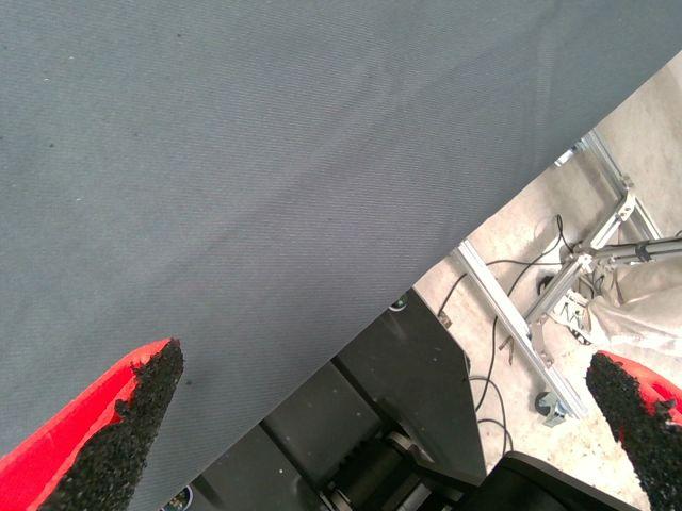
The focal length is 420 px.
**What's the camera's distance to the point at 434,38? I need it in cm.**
19.2 cm

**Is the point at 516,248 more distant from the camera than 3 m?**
no

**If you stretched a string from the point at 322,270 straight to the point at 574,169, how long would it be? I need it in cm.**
144.3 cm

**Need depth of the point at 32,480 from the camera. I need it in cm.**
5.8 cm

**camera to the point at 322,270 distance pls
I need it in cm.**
15.9 cm

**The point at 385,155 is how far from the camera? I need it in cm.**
17.5 cm

